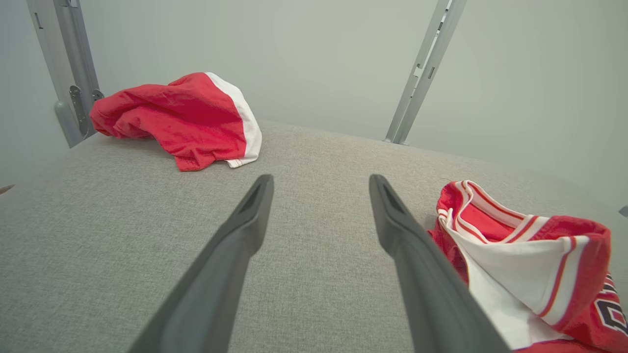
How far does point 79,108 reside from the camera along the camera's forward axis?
0.738 m

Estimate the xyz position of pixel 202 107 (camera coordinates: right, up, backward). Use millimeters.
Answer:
(-150, 83, -323)

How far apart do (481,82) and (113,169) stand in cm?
95.0

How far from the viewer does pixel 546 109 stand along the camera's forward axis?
0.789 meters

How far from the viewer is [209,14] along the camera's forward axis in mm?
641

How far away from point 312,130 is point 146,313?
1.282ft

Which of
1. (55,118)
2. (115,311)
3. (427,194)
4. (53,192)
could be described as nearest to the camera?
(115,311)

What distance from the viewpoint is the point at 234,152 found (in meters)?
0.333

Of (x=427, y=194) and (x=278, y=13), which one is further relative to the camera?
(x=278, y=13)

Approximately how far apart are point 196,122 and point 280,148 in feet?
0.425

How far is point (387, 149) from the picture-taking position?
0.475 metres

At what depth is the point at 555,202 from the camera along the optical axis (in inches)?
17.07

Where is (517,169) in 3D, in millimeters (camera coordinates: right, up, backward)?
(474, -4, -541)

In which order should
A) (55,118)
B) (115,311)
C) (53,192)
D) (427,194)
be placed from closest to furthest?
(115,311) < (53,192) < (427,194) < (55,118)

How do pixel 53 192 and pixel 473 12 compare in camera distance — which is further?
pixel 473 12

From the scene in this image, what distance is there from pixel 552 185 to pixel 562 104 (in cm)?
49.3

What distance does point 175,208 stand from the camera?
257 millimetres

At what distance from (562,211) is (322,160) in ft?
1.447

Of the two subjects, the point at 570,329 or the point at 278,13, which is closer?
the point at 570,329

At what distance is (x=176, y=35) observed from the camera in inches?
26.19

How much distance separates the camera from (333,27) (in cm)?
66.5

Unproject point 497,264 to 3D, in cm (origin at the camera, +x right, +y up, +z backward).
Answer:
(17.4, -9.1, -22.0)

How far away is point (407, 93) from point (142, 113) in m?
0.725
